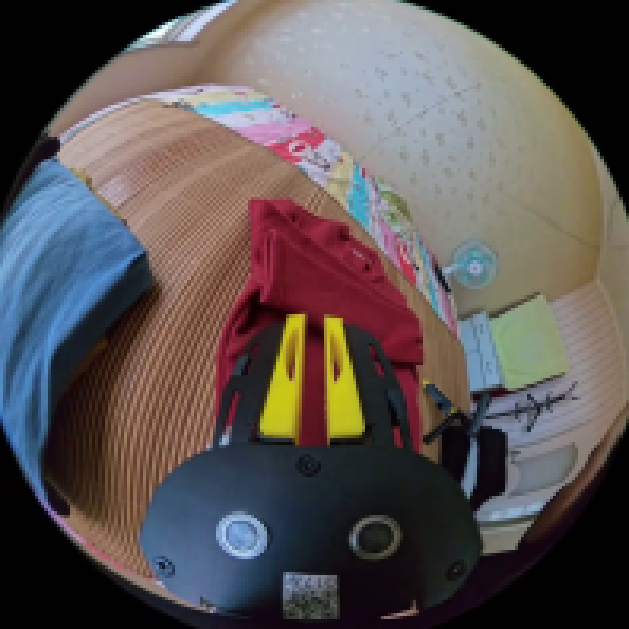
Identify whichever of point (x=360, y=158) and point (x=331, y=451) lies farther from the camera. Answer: Comparing point (x=360, y=158) with point (x=331, y=451), the object at greater depth is point (x=360, y=158).
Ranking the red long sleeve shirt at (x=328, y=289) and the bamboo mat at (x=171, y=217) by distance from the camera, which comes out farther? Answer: Ranking the red long sleeve shirt at (x=328, y=289) and the bamboo mat at (x=171, y=217) by depth, the farther comes out as the red long sleeve shirt.
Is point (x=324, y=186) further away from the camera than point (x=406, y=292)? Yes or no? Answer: No
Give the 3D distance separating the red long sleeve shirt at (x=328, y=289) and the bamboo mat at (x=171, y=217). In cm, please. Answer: The actual distance between the red long sleeve shirt at (x=328, y=289) and the bamboo mat at (x=171, y=217) is close to 27.7 centimeters.
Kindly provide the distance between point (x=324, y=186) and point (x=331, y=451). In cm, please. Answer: Point (x=331, y=451) lies at a distance from point (x=324, y=186) of about 63.7 centimeters.
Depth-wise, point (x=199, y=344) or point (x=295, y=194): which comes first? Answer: Out of point (x=199, y=344) and point (x=295, y=194), closest to the camera is point (x=199, y=344).
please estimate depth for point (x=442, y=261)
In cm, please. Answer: The z-distance from the camera to point (x=442, y=261) is 145.0 centimeters.
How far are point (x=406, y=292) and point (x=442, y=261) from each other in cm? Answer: As the crow flies, point (x=406, y=292) to point (x=442, y=261) is 123.2 centimeters.
